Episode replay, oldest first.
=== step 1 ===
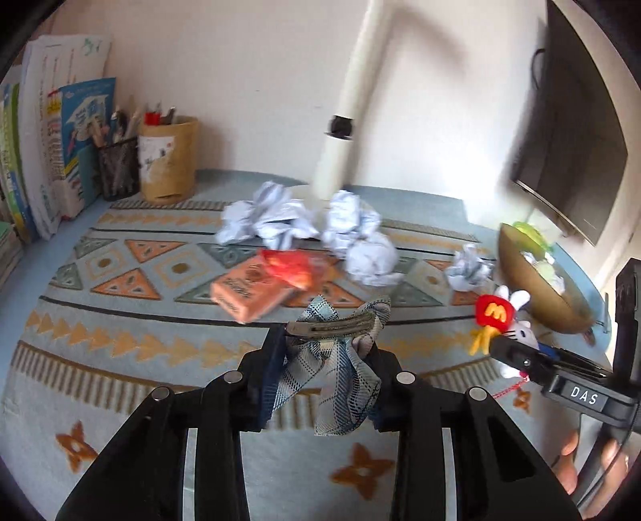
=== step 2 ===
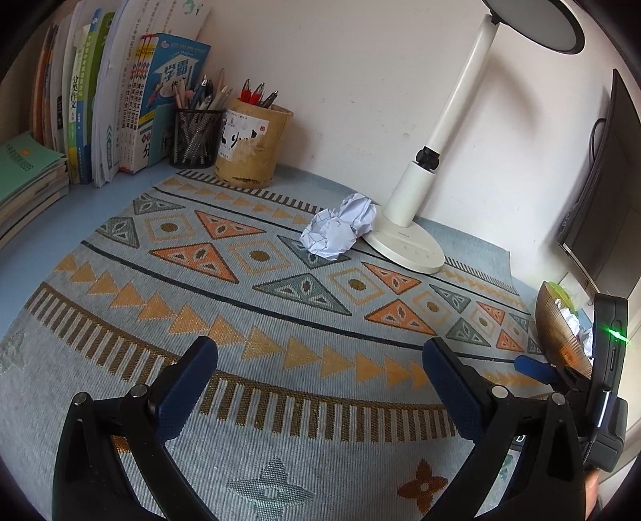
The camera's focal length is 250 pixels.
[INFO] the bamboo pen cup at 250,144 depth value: 0.28 m
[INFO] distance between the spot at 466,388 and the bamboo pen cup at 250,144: 0.33 m
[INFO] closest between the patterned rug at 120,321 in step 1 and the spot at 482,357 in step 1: the patterned rug at 120,321 in step 1
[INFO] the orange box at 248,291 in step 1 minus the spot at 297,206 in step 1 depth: -0.06 m
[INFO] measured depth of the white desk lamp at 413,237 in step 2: 0.35 m
